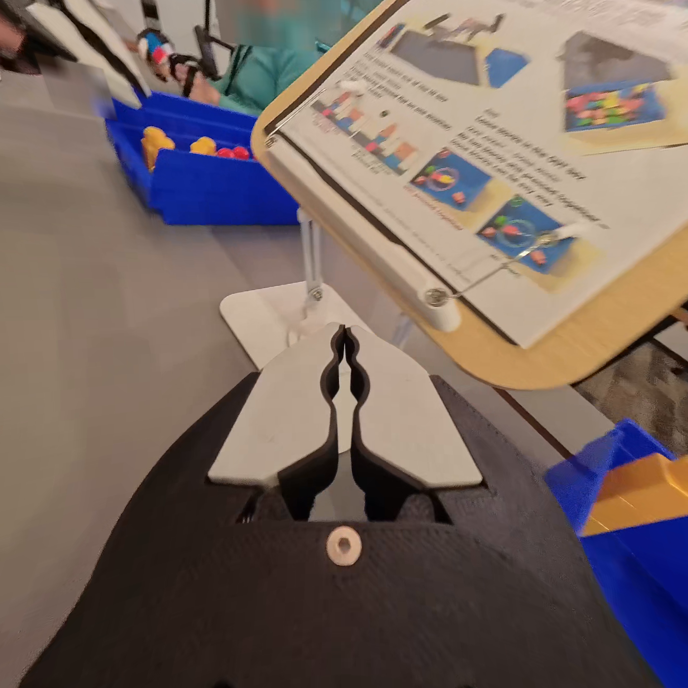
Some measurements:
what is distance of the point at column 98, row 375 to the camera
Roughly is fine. 0.24 m.
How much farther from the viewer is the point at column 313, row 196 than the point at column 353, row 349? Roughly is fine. 0.09 m.
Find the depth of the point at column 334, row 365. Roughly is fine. 0.10 m.
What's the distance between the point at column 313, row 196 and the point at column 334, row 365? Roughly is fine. 0.16 m.
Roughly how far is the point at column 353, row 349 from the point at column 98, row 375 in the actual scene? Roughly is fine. 0.24 m.
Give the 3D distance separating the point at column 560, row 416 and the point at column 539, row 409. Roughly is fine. 0.04 m.
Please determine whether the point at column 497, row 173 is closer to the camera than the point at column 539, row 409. Yes.
